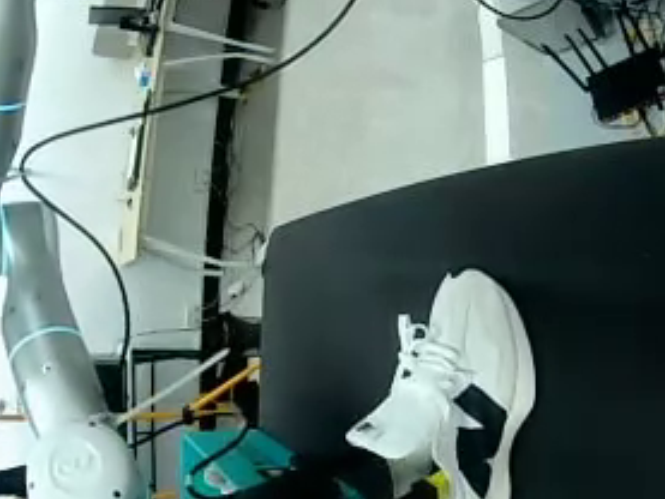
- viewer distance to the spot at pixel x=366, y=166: 7 ft
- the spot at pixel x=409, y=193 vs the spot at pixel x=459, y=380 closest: the spot at pixel x=459, y=380
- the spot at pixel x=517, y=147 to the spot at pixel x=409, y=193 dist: 3 ft
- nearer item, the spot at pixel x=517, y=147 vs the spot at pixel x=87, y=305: the spot at pixel x=517, y=147
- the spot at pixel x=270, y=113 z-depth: 10 ft
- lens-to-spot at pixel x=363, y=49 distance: 7 ft
